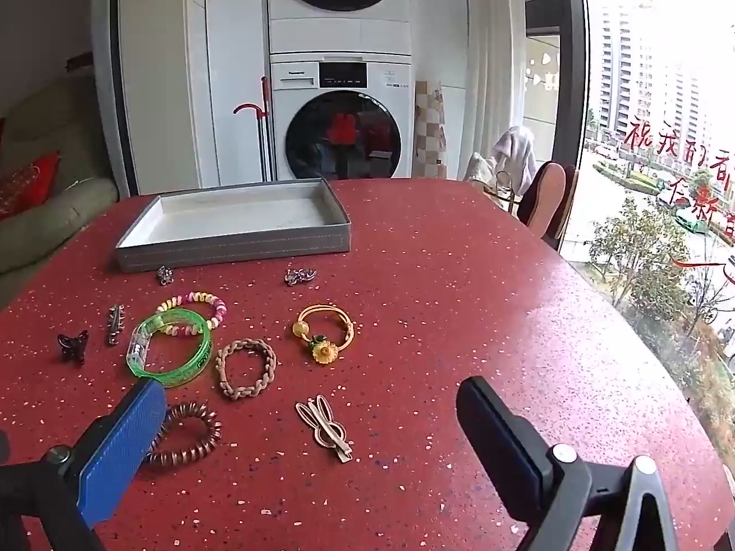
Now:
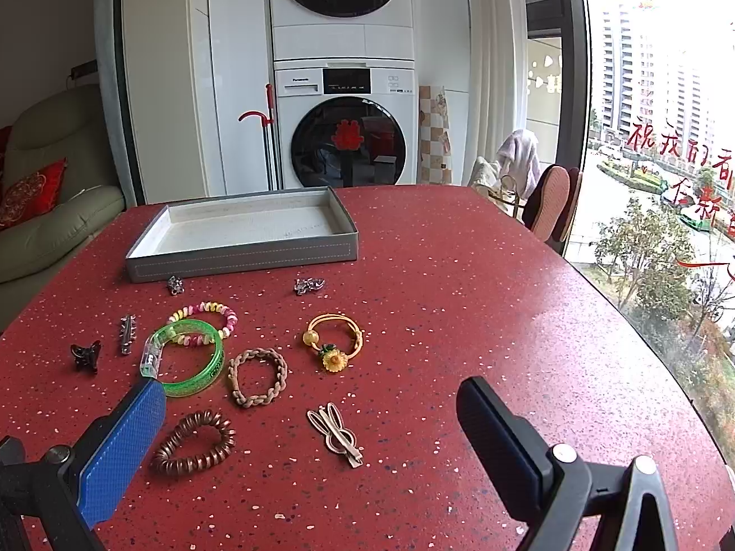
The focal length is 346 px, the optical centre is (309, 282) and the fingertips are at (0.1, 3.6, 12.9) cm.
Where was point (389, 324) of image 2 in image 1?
[381, 316]
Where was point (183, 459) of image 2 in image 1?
[167, 451]
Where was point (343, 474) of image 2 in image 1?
[332, 469]
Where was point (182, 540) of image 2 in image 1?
[165, 535]
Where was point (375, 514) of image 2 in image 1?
[365, 511]
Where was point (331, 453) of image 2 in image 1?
[320, 447]
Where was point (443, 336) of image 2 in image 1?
[436, 329]
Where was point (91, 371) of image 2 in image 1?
[78, 362]
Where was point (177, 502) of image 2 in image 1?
[161, 496]
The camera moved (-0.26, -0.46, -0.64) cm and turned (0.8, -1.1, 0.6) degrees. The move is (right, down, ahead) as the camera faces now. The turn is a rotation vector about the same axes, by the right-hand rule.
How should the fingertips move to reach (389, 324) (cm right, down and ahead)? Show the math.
Same point in image 1: (381, 316)
Lens distortion: small
Without the rotation = (381, 316) rotated by (-0.8, 1.1, -0.6) degrees = (388, 320)
Parallax in y = 320 - 324 = -4 px, too small to triangulate
Estimated depth ≈ 31.5 cm
Right of the camera ≈ 7.5 cm
Down from the camera ≈ 3.9 cm
From the fingertips = (right, down, depth) - fingertips = (7.5, 3.9, 31.5) - (0.1, 3.6, 12.9) = (7.4, 0.3, 18.6) cm
Between the fingers? no
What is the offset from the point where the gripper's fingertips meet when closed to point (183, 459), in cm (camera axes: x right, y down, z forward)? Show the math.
Same point in image 1: (167, 451)
Lens distortion: too large to triangulate
Estimated depth ≈ 18.8 cm
Right of the camera ≈ -8.0 cm
Down from the camera ≈ 11.2 cm
From the fingertips = (right, down, depth) - fingertips = (-8.0, 11.2, 18.8) - (0.1, 3.6, 12.9) = (-8.1, 7.6, 5.9) cm
Between the fingers? no
